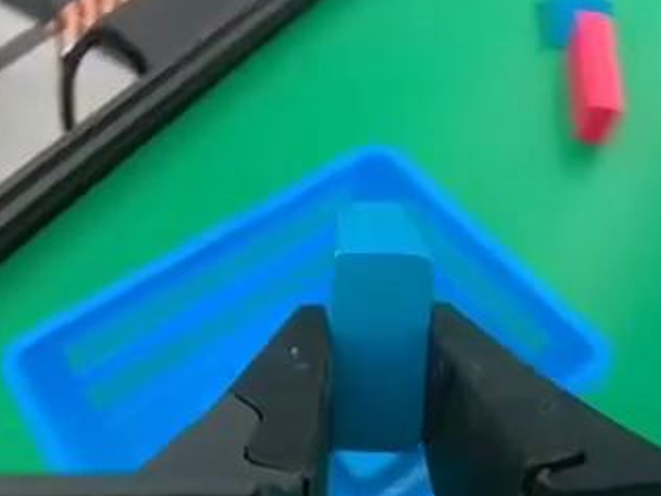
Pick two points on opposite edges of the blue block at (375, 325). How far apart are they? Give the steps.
Actual size ~ 1.3 cm
Endpoints: (331, 325), (429, 325)
Size in pixels = 429 - 331 = 98 px
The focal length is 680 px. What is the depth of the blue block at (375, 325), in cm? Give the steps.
Distance = focal length * actual size / size in pixels = 680 * 1.3 / 98 = 9.0 cm
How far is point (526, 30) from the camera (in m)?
0.377
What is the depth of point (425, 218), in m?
0.243
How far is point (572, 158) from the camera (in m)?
0.321
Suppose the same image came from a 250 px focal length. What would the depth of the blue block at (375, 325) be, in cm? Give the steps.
Distance = focal length * actual size / size in pixels = 250 * 1.3 / 98 = 3.3 cm
